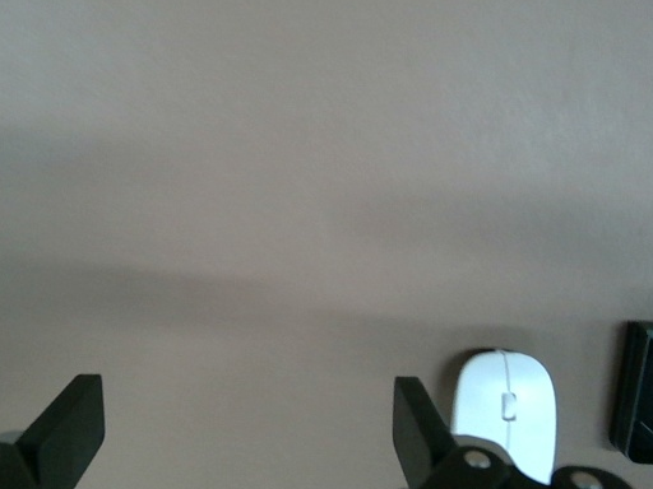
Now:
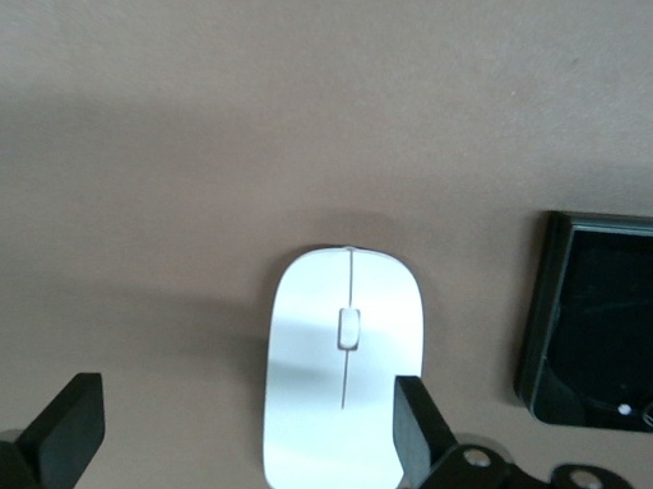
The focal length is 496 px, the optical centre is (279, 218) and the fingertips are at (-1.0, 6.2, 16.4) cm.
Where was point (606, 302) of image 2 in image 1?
out of view
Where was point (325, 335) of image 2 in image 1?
[494, 411]
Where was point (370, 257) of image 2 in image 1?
[517, 358]
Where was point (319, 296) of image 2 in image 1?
[488, 385]
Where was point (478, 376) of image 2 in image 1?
[585, 432]
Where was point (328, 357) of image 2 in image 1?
[496, 425]
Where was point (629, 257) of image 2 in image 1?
out of view
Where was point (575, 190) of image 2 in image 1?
[648, 306]
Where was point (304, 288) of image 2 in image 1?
[477, 380]
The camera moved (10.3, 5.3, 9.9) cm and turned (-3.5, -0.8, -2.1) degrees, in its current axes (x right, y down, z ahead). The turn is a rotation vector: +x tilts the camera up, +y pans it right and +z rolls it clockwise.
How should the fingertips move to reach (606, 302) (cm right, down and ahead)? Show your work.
Match in image 1: out of view, so can't triangulate
Depth by eye: about 18.1 cm
Right of the camera: about 12.1 cm
Down from the camera: about 3.1 cm
From the fingertips = (right, down, depth) - fingertips = (12.1, 3.1, 18.1) - (-1.0, 6.2, 16.4) = (13.1, -3.1, 1.7) cm
Would the fingertips close on that exact spot? no
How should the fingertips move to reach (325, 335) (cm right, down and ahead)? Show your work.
Match in image 1: (494, 411)
Lens distortion: small
With the camera's turn undone = (494, 411) rotated by (3.5, 0.8, 2.1) degrees = (491, 386)
Parallax in x = 491 - 325 = 166 px
Pixels from centre = 491 - 279 = 212 px
Depth = (focal length * move right - pixels from centre * move ahead) / parallax = (496 * 10.3 - 212 * 9.9) / 166 = (5108.8 - 2098.8) / 166 = 3010 / 166 = 18.1 cm
Right of the camera = (x - centre x) * depth / focal length = (325 - 279) * 18.1 / 496 = 1.7 cm
Down from the camera = (y - centre y) * depth / focal length = (335 - 218) * 18.1 / 496 = 4.3 cm
From the fingertips = (right, down, depth) - fingertips = (1.7, 4.3, 18.1) - (-1.0, 6.2, 16.4) = (2.7, -1.9, 1.7) cm
Would the fingertips close on that exact spot? no
